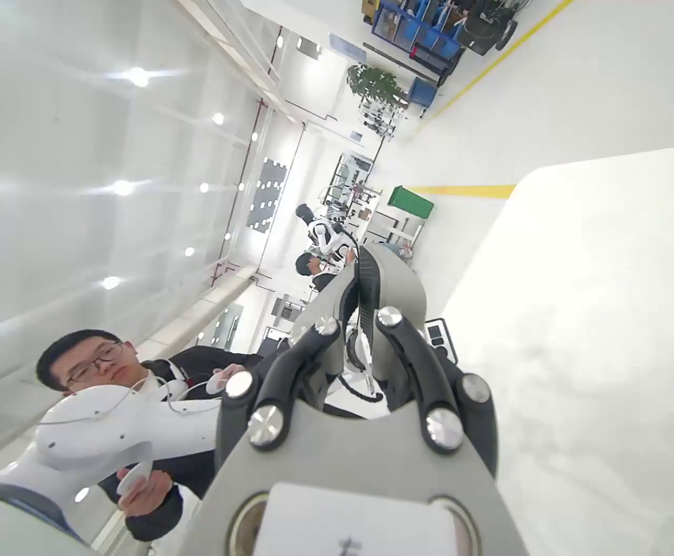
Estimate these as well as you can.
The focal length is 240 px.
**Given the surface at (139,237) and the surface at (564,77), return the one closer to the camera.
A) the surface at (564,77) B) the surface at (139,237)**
A

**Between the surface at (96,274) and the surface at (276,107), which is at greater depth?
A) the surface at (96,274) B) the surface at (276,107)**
B

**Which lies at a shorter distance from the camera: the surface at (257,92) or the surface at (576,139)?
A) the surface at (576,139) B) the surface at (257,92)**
A

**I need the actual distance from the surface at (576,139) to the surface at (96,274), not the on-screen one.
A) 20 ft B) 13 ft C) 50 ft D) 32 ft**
A

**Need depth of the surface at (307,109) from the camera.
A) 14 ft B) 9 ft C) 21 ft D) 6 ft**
C

